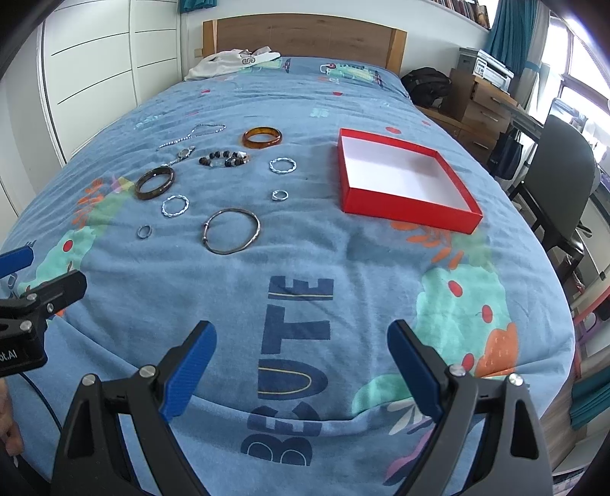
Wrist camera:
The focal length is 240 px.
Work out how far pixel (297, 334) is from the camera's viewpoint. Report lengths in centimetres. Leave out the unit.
19.1

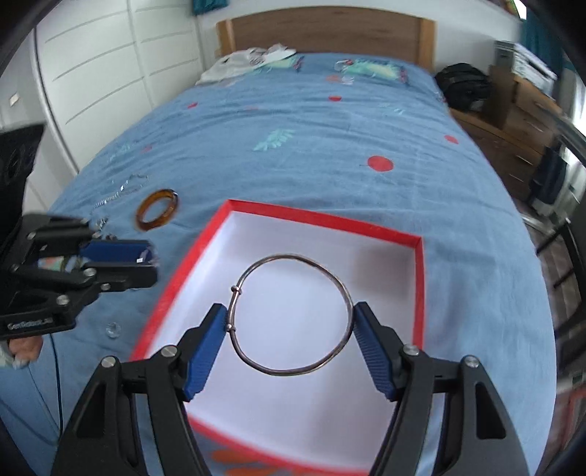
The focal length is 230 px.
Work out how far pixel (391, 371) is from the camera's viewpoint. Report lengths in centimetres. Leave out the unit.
6.2

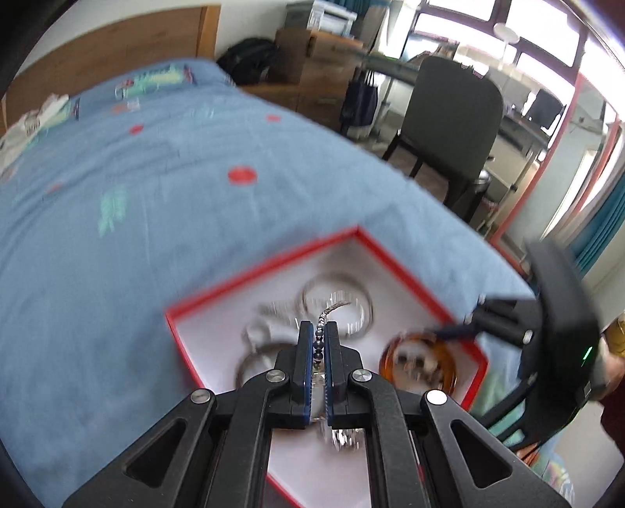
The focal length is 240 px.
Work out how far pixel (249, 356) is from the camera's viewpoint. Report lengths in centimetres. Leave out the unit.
17.5

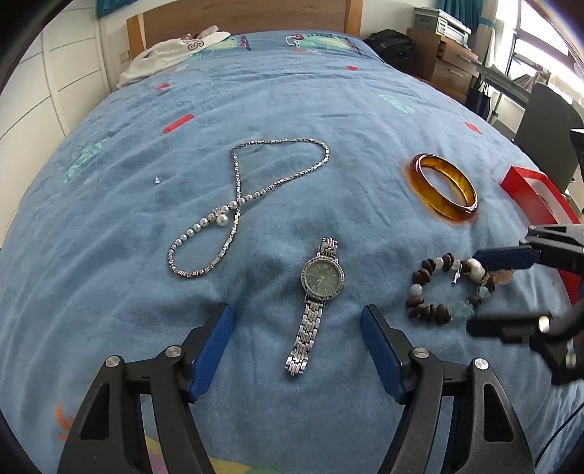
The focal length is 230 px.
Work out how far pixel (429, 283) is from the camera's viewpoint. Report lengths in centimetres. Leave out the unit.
11.9

